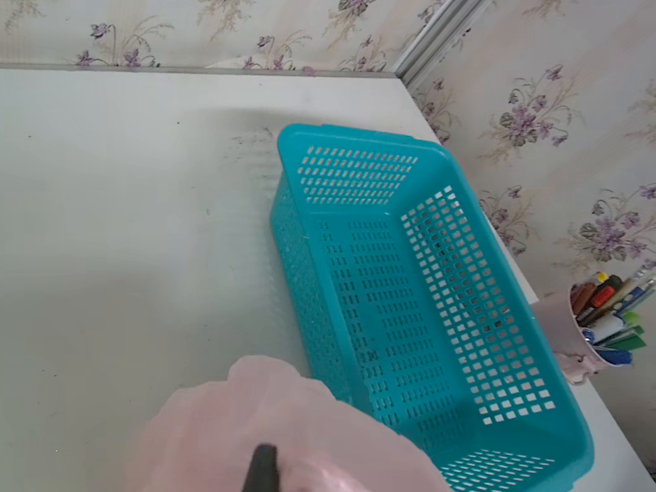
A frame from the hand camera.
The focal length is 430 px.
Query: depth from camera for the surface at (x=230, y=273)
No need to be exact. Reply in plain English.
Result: I'd say 43 cm.
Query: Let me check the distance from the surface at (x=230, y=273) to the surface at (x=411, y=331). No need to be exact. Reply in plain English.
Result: Just about 23 cm.
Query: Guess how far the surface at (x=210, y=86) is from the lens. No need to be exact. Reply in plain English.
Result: The camera is 53 cm from the surface at (x=210, y=86).
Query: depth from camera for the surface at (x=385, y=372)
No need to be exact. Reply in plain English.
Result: Looks like 48 cm.
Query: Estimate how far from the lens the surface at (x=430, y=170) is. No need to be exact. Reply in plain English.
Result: 56 cm or so.
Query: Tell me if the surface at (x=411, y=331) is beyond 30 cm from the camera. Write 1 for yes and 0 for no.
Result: 1
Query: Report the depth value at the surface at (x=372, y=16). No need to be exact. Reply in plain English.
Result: Depth: 69 cm.
